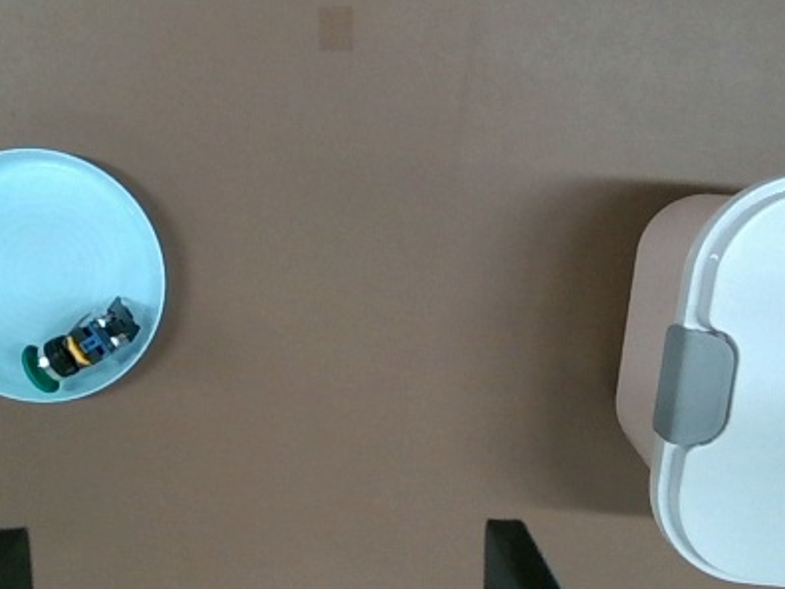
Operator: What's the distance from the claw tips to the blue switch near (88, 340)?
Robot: About 15.5 inches from the blue switch near (88, 340).
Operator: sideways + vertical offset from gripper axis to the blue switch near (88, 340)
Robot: The gripper should go 5.7 inches left and 1.3 inches down.
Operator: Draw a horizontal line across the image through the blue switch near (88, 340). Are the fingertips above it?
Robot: No.
